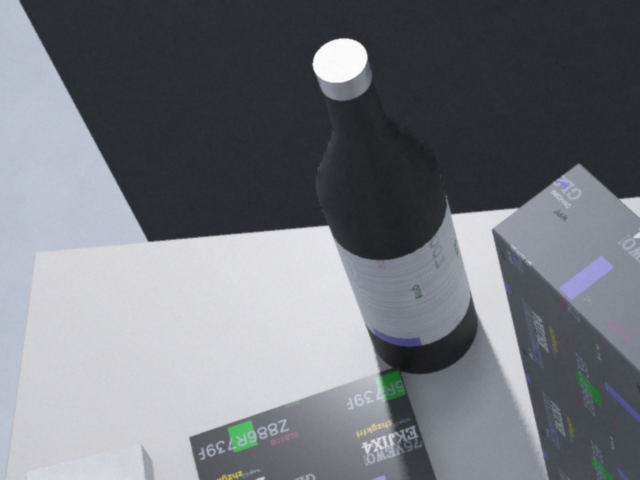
Prompt: If I'm looking through this camera, how far away is the point at (62, 74), in feet? Roughly is fine. Digits only.
Response: 5

Prompt: please estimate depth for the bottle at pixel (391, 223)
Report lengths in feet. Roughly is fine. Digits only.
Response: 3

Prompt: The point at (168, 35) vs the point at (445, 342), which is nearer the lens?
Response: point at (445, 342)

Prompt: Is the gap between the camera and the point at (306, 90) smaller than 2 feet? Reply YES or NO.
Response: NO

Prompt: Along the camera's viewing axis, how much farther is the point at (217, 124) than the point at (456, 319), in feet? Roughly is fine. Digits only.
Response: 1

Prompt: From where this photo was taken, how far away is the point at (196, 444), in feet? Roughly is fine. Digits only.
Response: 4

